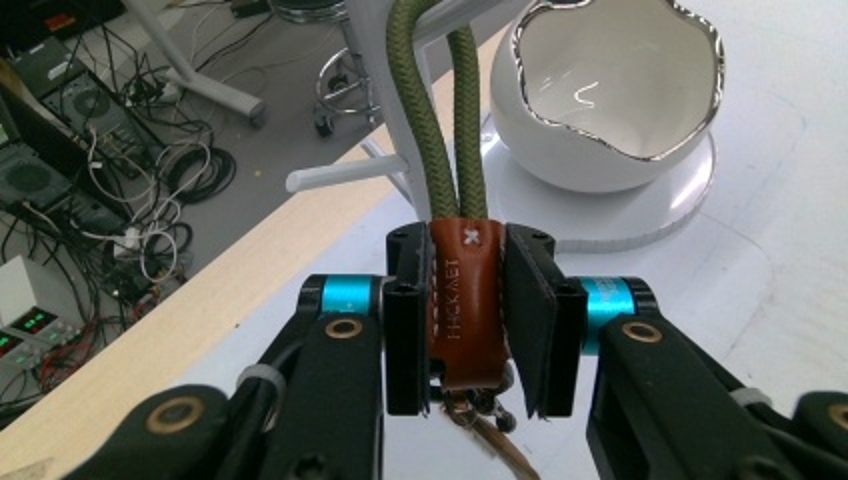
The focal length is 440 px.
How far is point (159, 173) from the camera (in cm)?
136.3
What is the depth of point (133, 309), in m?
1.108
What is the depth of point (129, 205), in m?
1.320
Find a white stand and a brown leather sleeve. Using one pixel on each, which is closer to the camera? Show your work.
White stand: pixel (207, 87), depth ≈ 149.6 cm
Brown leather sleeve: pixel (467, 325), depth ≈ 9.6 cm
Depths: 9.6 < 149.6
Closer: brown leather sleeve
